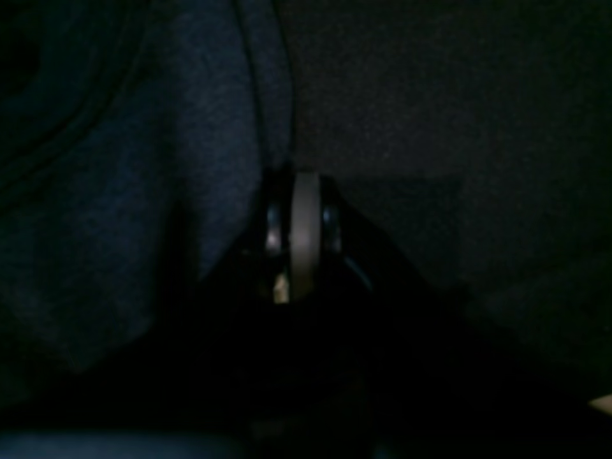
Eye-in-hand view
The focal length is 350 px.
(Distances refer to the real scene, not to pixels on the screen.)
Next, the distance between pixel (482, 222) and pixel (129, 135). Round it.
0.11 meters

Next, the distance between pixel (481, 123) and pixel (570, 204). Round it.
0.04 meters

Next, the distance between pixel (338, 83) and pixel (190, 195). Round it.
0.05 meters

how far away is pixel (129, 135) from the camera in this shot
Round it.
0.10 meters

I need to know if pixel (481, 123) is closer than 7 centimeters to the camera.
Nope

